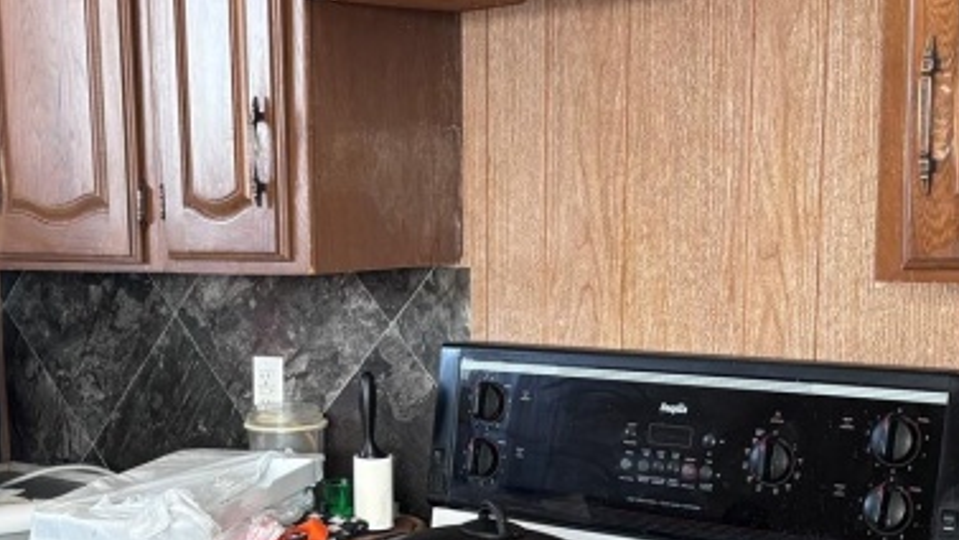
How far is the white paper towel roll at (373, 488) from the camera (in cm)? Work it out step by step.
Opposite edges: (373, 456), (374, 531)
Physical span ≈ 10.8 cm
Span in the image = √((374 − 373)² + (531 − 456)²) = 75 px
Focal length ≈ 1620 px
Distance = focal length × physical span ÷ span in the image = 1620 × 10.8 ÷ 75 = 233.3 cm
